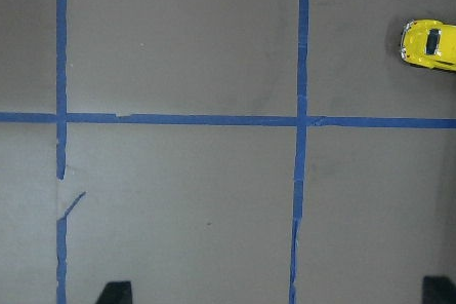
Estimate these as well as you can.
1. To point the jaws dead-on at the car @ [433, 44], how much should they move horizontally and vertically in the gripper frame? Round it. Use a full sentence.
The alignment correction needed for the car @ [433, 44] in gripper coordinates is 18 cm to the right and 9 cm up.
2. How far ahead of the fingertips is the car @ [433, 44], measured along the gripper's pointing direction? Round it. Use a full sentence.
Counting only the direction the gripper points, the car @ [433, 44] is ahead of the jaw tips by 31 cm.
